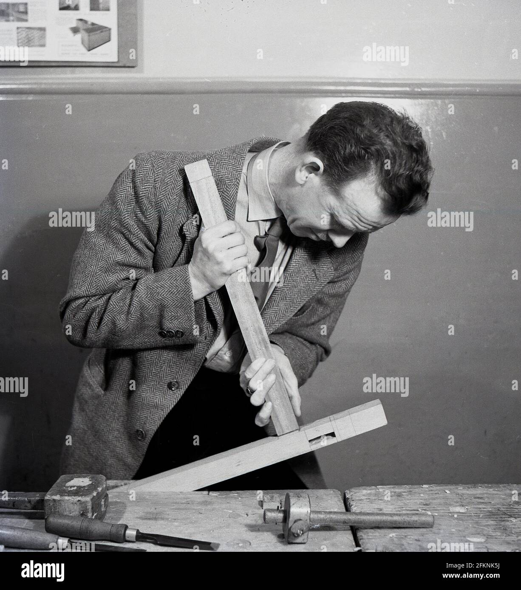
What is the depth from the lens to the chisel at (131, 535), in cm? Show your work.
Edges: (45, 523), (217, 549)
Physical span across the line of sight ≈ 30.8 cm
Apparent span = sqrt((217 - 45)^2 + (549 - 523)^2) = 174 px
Focal length ≈ 600 px
Depth = focal length * physical span / apparent span = 600 * 30.8 / 174 = 106.2 cm
